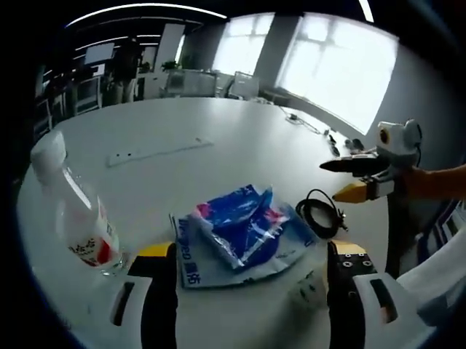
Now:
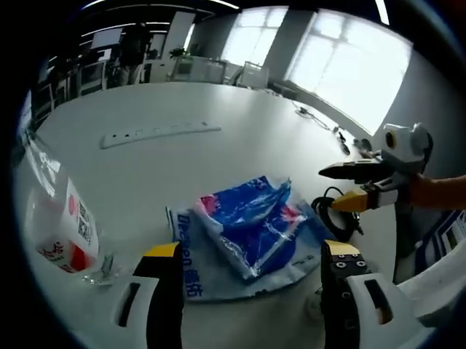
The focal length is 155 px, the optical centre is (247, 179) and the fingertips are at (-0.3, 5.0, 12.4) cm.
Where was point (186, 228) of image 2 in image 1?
[186, 229]
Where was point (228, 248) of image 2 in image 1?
[219, 243]
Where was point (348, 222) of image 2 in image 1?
[333, 220]
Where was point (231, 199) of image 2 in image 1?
[222, 205]
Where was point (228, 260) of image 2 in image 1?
[219, 253]
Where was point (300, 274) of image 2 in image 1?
[283, 265]
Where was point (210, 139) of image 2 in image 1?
[205, 154]
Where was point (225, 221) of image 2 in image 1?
[216, 223]
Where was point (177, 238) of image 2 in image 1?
[178, 237]
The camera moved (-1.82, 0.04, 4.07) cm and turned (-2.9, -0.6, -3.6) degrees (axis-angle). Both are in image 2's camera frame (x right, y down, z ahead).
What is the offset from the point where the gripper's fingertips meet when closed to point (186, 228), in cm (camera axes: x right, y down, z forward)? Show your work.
In image 1: (186, 229)
Lens distortion: too large to triangulate
Depth by eye ≈ 14.9 cm
Right of the camera ≈ -6.4 cm
Down from the camera ≈ 5.3 cm
From the fingertips = (right, down, depth) - fingertips = (-6.4, 5.3, 14.9) - (-0.3, 5.0, 12.4) = (-6.1, 0.3, 2.5) cm
Between the fingers? no
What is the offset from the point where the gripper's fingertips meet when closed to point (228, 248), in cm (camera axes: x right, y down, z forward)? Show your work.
In image 1: (219, 243)
Lens distortion: small
Corrected for the turn = (219, 243) rotated by (2.9, 0.6, 3.6) degrees = (218, 232)
Parallax in y = 232 - 248 = -16 px
Pixels from centre = 232 - 179 = 53 px
Depth = (focal length × move down - pixels from centre × move ahead) / parallax = (155 × 0.04 - 53 × 4.07) / (-16) = (6.2 - 215.71) / (-16) = -209.51 / (-16) = 13.1 cm
Right of the camera ≈ -1.7 cm
Down from the camera ≈ 6.3 cm
From the fingertips = (right, down, depth) - fingertips = (-1.7, 6.3, 13.1) - (-0.3, 5.0, 12.4) = (-1.4, 1.3, 0.7) cm
Between the fingers? maybe
